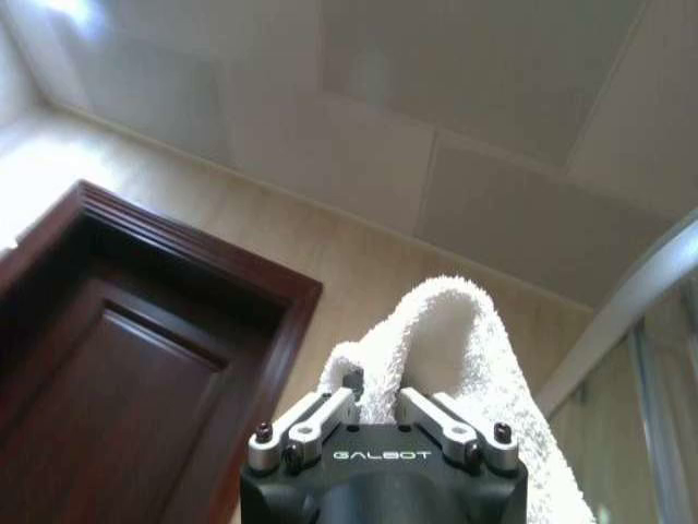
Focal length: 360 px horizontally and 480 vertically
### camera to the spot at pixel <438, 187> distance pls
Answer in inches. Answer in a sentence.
It's roughly 36.2 inches from the lens.

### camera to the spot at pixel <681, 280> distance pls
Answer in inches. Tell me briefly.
17.2 inches from the camera.

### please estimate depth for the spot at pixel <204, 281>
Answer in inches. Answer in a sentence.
Its depth is about 39.6 inches.

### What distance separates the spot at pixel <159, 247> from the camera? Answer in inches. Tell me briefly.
39.7 inches.

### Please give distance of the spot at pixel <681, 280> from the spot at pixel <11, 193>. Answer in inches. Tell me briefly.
Somewhere around 63.5 inches.

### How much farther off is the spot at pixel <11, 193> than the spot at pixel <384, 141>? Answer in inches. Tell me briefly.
7.3 inches farther.

